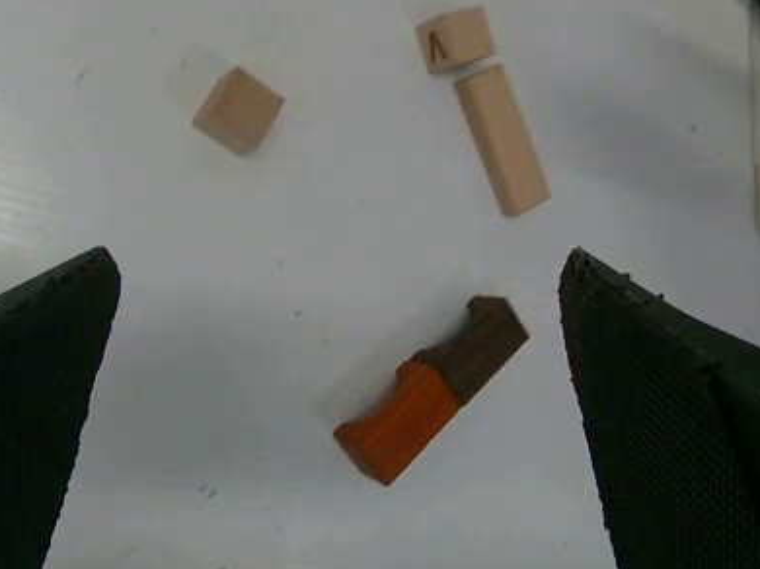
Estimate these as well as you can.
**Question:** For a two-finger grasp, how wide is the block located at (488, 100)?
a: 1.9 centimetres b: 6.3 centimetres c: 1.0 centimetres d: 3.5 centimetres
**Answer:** d

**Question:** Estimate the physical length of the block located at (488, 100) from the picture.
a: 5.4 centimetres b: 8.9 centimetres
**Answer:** b

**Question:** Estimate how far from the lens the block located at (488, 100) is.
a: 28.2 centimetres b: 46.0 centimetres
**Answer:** b

